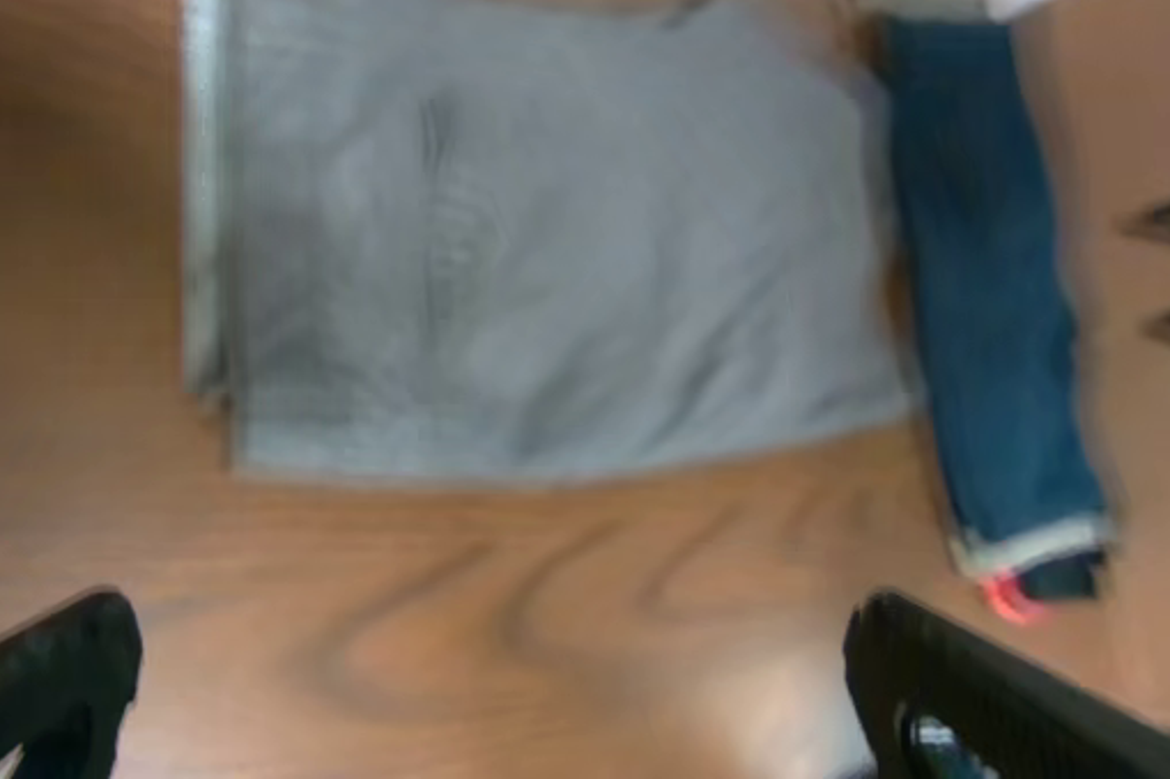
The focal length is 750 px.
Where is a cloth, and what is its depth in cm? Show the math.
Pixel: (994, 318)
Edge pixels: (940, 24), (1037, 564)
Apparent span = sqrt((1037 - 940)^2 + (564 - 24)^2) = 549 px
True span: about 51.4 cm
Depth = focal length * true span / apparent span = 750 * 51.4 / 549 = 70.2 cm
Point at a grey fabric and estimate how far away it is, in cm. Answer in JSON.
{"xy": [534, 253], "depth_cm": 41.4}
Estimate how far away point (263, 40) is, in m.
0.341
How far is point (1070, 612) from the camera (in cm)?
74.6
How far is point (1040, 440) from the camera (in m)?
0.698
